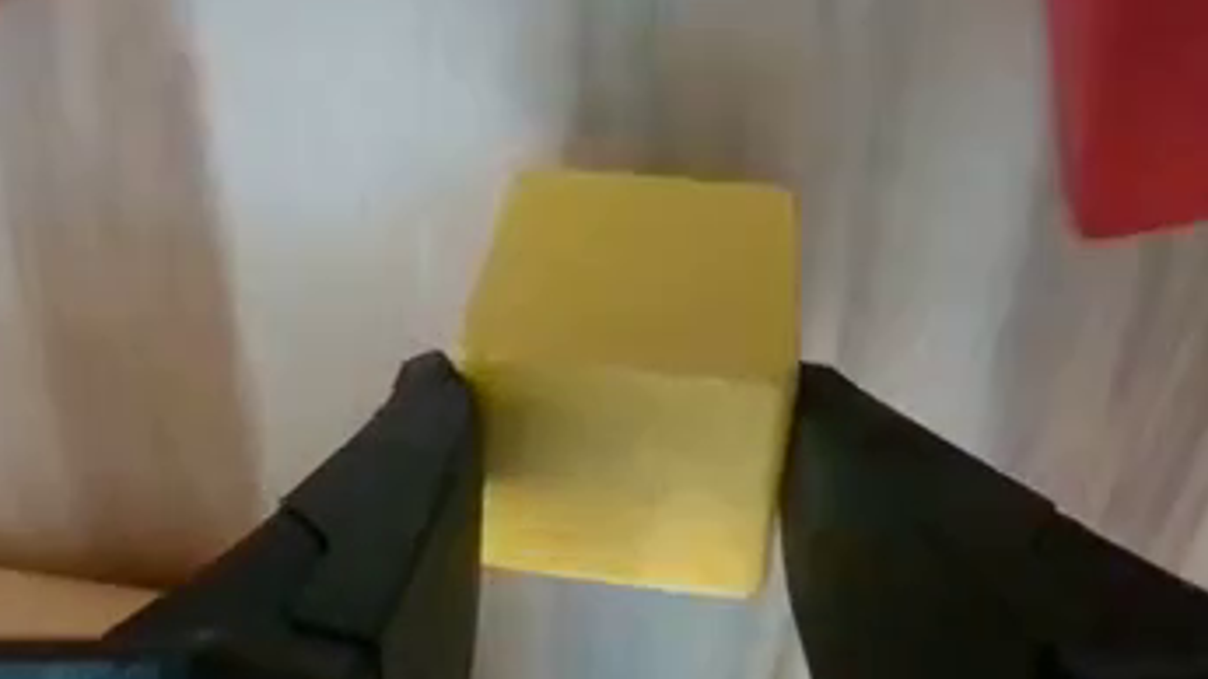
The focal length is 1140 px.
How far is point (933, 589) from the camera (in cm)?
6.9
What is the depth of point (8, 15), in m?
0.14
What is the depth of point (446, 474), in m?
0.08
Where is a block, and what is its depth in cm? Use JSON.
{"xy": [628, 351], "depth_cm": 9.8}
